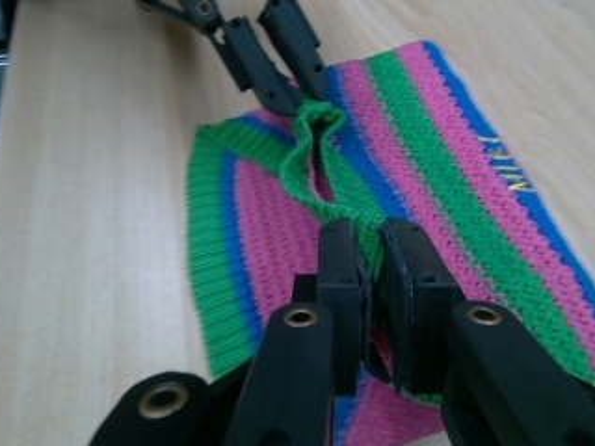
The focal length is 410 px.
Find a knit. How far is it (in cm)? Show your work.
Location: (409, 160)
Edges: (188, 208), (545, 212)
Size in pixels = √((545 - 188)² + (212 - 208)²) = 357 px
Physical size ≈ 16.4 cm
Distance from the camera = focal length × physical size / size in pixels = 410 × 16.4 / 357 = 18.8 cm
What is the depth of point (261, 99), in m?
0.155
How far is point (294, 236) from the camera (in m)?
0.175
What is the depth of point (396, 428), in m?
0.128
